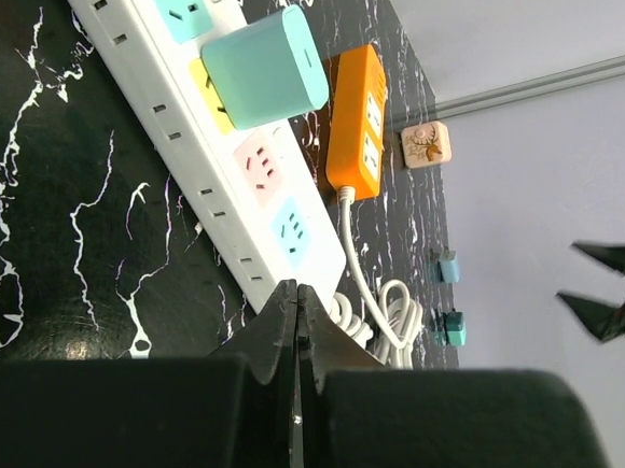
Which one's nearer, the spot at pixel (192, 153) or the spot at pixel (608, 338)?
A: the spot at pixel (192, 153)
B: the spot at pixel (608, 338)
A

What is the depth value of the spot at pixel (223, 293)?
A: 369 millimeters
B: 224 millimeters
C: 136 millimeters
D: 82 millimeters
B

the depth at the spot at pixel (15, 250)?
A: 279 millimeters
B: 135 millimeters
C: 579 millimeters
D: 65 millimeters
B

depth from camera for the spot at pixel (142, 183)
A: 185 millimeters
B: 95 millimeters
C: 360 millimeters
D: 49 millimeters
A

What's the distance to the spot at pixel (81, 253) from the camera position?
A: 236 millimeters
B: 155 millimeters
B

